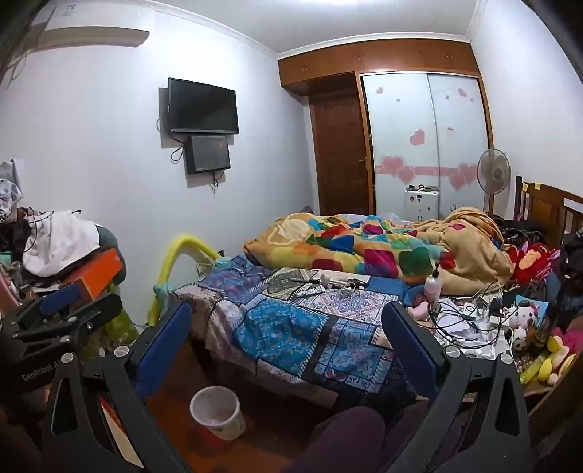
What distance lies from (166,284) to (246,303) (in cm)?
74.8

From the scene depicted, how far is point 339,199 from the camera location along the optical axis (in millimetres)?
3278

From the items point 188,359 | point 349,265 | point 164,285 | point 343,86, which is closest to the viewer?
point 349,265

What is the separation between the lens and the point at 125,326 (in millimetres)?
724

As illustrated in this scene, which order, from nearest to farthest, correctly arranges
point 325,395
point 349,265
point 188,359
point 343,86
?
point 325,395 → point 349,265 → point 188,359 → point 343,86

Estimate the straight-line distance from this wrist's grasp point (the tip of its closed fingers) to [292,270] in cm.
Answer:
86.6

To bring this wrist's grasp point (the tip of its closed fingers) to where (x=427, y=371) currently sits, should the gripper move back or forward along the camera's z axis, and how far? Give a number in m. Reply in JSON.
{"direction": "back", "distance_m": 0.059}

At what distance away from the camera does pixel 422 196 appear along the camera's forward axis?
1837 mm

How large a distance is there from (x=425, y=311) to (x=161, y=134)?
69.08 inches

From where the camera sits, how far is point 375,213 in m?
2.49

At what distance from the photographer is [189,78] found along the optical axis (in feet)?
4.33

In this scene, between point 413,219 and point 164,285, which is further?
point 413,219

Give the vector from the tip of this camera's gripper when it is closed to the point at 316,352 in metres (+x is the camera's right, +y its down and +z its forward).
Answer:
(0.088, 0.283, 0.452)

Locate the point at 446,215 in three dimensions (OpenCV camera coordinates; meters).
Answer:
(1.790, -0.275, 2.012)

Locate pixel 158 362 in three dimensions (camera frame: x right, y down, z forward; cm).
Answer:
(-6.6, 6.4, 9.1)

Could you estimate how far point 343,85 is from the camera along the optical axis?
244.6 cm

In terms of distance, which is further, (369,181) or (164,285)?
(369,181)

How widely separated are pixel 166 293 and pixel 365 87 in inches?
108.65

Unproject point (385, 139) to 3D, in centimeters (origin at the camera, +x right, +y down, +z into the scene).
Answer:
(112.0, -112.5, 214.7)

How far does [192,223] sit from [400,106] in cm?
241.6

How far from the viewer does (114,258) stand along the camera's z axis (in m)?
0.73

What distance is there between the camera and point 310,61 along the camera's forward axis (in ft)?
7.08

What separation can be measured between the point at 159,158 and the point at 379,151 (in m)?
2.17

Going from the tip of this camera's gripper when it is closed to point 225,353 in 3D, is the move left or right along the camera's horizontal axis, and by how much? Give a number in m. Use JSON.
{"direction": "left", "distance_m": 0.205}

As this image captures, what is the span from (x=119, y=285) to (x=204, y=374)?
728 millimetres

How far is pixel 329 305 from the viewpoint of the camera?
0.70 meters

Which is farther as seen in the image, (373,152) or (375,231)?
(373,152)
